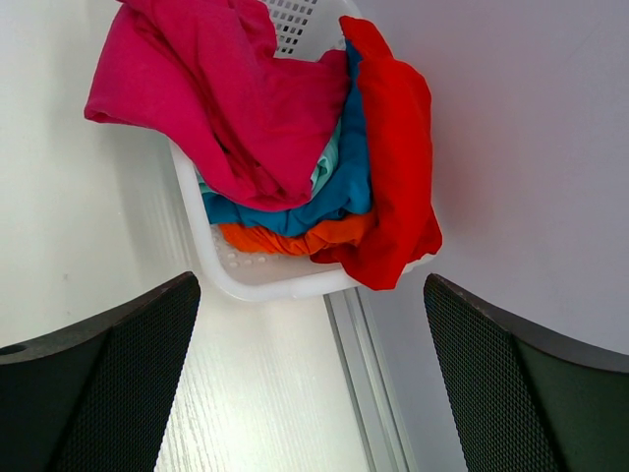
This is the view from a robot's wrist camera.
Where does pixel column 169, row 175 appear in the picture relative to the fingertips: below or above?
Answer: Above
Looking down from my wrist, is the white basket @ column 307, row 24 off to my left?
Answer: Yes
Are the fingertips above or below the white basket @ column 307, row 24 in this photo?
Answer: Below
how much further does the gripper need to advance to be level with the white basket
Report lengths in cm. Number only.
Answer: 42.3
